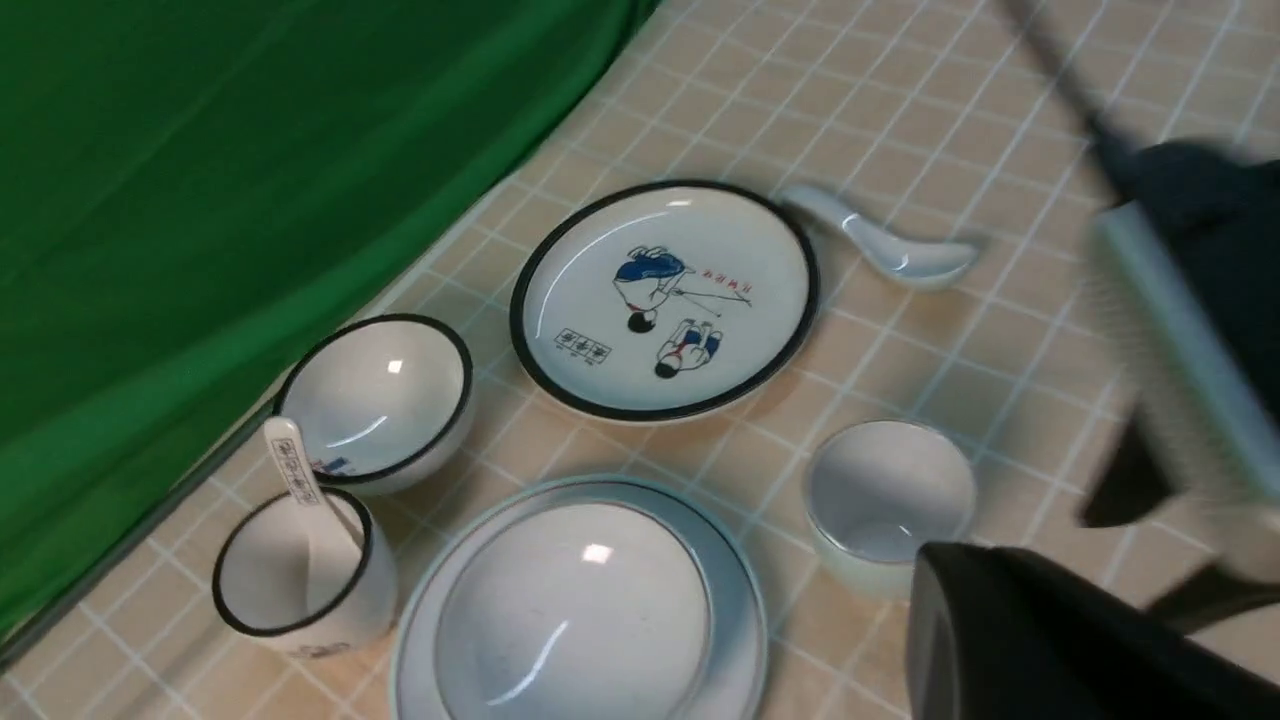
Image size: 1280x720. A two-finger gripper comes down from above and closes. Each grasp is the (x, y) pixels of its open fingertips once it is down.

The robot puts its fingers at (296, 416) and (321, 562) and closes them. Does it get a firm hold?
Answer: Yes

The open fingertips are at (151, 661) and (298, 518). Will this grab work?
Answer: No

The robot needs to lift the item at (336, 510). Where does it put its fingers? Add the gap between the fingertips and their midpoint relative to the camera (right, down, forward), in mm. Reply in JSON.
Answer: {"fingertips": [[259, 666], [396, 522]], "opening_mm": 90, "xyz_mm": [-154, 108, 446]}

